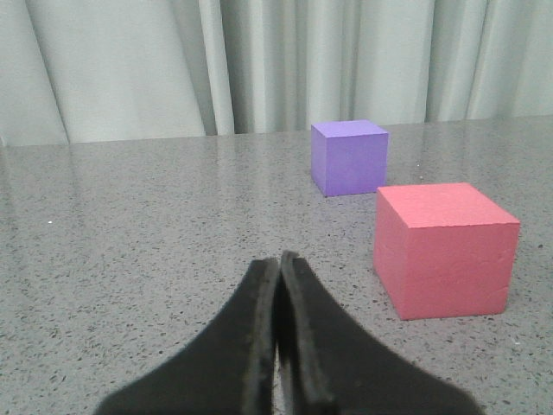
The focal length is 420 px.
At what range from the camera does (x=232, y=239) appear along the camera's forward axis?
13.22 inches

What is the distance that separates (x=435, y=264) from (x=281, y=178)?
25.0 cm

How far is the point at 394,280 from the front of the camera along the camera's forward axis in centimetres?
24.9

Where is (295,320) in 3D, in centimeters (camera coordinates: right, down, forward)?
(0.4, 2.6, 8.5)

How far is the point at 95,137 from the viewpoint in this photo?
0.631 meters

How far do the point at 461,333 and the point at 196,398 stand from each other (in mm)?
211

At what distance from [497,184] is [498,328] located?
0.231 m

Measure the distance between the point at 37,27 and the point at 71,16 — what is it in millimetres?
48

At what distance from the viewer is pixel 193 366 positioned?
0.066 metres

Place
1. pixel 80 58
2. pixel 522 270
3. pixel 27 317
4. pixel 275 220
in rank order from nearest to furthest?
1. pixel 27 317
2. pixel 522 270
3. pixel 275 220
4. pixel 80 58

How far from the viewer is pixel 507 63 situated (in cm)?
68.1

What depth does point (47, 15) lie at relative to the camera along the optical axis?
56.9 centimetres

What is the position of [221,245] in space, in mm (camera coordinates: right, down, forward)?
(-43, 45, 328)

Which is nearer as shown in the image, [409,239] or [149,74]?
[409,239]

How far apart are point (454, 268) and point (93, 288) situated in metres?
0.223

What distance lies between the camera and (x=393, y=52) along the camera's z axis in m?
0.645

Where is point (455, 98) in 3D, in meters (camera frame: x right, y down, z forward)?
(0.283, -0.143, 0.677)

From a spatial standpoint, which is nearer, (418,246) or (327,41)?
(418,246)

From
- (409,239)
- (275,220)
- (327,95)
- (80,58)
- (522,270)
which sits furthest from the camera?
(327,95)

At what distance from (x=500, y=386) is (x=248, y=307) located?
16.7 centimetres

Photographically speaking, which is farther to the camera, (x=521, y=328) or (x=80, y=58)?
(x=80, y=58)

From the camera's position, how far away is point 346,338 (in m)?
0.076

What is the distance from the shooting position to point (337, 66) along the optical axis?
0.649 metres
